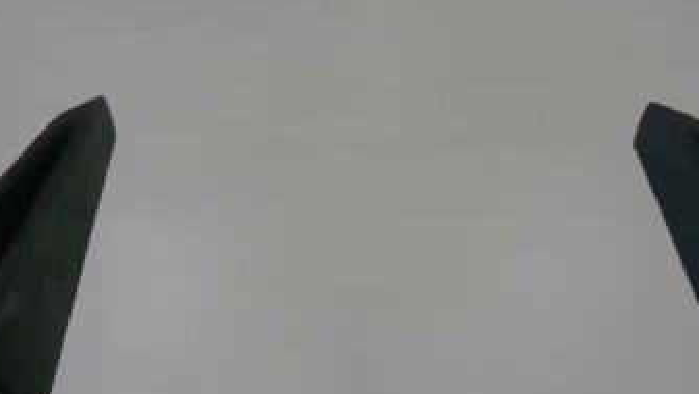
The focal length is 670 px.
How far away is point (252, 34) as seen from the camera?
38.8cm

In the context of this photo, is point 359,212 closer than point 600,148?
Yes

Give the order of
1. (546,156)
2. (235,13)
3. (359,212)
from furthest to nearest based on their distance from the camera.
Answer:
(235,13)
(546,156)
(359,212)

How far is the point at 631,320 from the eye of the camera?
0.867 feet

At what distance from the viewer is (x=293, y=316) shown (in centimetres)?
26.1

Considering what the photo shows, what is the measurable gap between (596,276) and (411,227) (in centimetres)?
7.7

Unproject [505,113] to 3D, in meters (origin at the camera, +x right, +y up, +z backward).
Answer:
(0.079, 0.043, -0.344)

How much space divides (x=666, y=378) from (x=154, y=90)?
270 millimetres

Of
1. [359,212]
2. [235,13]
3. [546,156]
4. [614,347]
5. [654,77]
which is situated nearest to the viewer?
[614,347]

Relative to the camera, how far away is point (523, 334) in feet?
0.849

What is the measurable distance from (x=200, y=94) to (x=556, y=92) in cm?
18.9

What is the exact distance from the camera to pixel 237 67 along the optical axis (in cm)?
36.6

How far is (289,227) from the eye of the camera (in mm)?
291

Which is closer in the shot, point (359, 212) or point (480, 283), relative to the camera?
point (480, 283)

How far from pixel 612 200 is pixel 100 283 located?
8.83 inches

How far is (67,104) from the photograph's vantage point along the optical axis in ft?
1.123

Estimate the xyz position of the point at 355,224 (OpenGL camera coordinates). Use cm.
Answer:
(0.2, -1.2, -29.3)

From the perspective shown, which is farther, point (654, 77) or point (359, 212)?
point (654, 77)

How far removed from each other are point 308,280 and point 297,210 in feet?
0.124

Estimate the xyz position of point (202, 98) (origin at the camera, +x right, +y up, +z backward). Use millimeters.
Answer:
(-77, 52, -347)

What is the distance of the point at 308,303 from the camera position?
265 mm

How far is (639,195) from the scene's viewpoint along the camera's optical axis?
307mm

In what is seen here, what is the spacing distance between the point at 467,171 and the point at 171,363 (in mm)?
157
